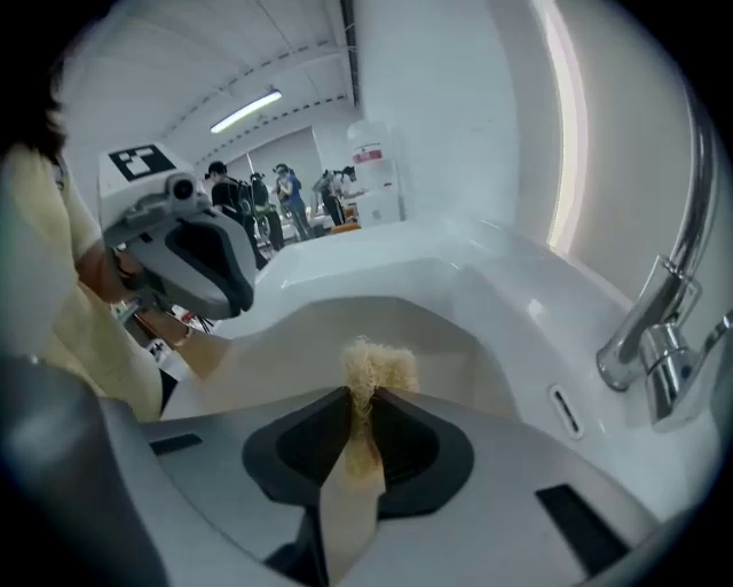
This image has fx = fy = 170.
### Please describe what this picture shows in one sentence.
A fisheye view shows a gripper holding a tan, fibrous sponge-like object over a white basin with a chrome faucet, while a person at the left holds a similar gripper and several people stand in the background.

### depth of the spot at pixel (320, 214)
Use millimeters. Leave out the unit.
2742

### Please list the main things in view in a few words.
Grippers, tan fibrous object, white basin, chrome faucet, ceiling light, people

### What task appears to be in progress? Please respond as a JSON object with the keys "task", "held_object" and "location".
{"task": "possibly cleaning the basin", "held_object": "tan, fibrous sponge-like object", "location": "white basin"}

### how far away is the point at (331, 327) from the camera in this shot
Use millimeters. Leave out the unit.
230

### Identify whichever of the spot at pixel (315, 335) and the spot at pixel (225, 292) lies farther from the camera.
spot at pixel (315, 335)

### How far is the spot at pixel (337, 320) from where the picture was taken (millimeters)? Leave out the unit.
231

